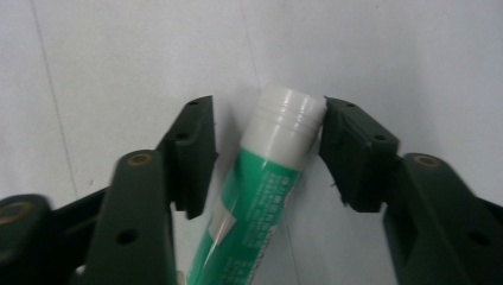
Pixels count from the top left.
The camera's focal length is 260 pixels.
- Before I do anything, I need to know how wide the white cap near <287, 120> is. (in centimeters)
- Approximately 2.3 cm.
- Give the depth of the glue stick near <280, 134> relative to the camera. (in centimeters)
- Close to 8.9 cm.
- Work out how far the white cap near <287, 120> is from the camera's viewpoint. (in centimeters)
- Roughly 8.9 cm.
